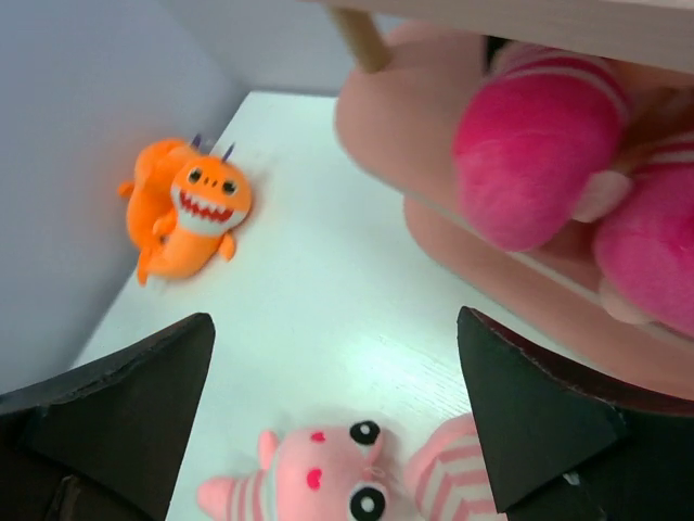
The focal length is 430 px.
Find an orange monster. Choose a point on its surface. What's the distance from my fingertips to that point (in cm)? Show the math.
Where the fingertips would meet: at (334, 319), depth ≈ 14.9 cm
Orange monster: at (210, 190), depth ≈ 61.4 cm
Forward = object depth - fingertip depth = 61.4 - 14.9 = 46.5 cm
Right of the fingertips ≈ -19.3 cm
Down from the fingertips ≈ -12.4 cm
Total distance = sqrt(forward^2 + right^2 + down^2) = sqrt(46.5^2 + (-19.3)^2 + (-12.4)^2) = 51.9 cm
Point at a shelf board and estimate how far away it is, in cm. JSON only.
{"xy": [642, 32], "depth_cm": 9.3}
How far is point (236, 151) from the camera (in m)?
0.77
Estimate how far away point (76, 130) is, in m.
0.67
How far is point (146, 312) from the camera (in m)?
0.69
